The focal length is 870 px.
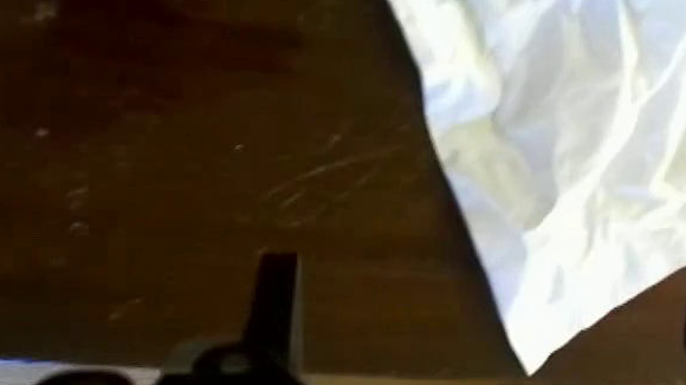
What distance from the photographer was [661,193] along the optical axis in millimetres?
342

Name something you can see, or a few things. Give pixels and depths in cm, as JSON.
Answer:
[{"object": "napkin", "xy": [631, 99], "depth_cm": 32.7}]

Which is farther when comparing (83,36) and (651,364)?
(651,364)

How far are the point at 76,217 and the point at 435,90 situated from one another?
5.10 inches

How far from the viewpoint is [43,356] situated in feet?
0.967

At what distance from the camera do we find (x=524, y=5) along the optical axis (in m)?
0.304

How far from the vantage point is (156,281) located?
0.979 feet

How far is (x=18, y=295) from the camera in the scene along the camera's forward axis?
0.936 feet

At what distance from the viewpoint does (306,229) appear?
31.0 centimetres

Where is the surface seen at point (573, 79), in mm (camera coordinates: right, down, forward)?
(84, -42, 318)

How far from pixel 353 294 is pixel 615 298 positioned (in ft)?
0.361

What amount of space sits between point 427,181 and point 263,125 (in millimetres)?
66

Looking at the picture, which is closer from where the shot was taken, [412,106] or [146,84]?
[146,84]

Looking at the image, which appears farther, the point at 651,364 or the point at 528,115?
the point at 651,364

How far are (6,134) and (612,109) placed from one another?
21.3cm

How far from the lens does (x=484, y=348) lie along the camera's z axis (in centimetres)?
34.7

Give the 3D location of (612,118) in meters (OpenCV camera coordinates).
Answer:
(0.101, -0.028, 0.327)

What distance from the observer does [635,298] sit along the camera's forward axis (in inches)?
14.25
